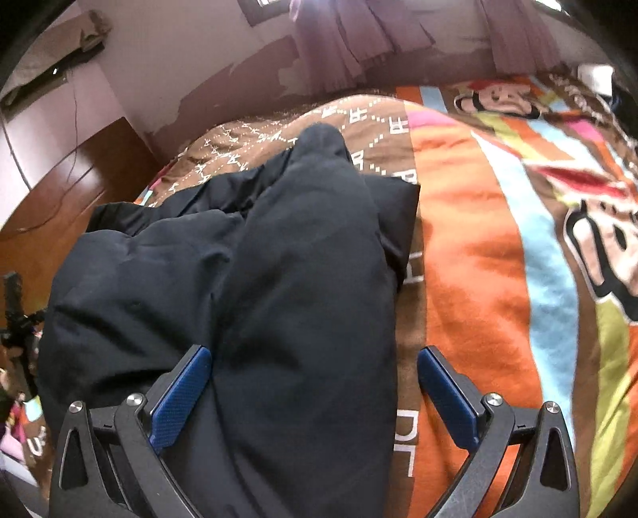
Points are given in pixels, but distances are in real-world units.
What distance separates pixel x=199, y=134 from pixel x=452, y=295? Roughly 132.8 centimeters
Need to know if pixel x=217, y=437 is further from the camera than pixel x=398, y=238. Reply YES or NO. NO
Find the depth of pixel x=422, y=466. Roughly 7.5 centimeters
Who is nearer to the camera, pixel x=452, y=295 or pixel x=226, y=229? Pixel x=452, y=295
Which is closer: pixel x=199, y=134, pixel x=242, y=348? Pixel x=242, y=348
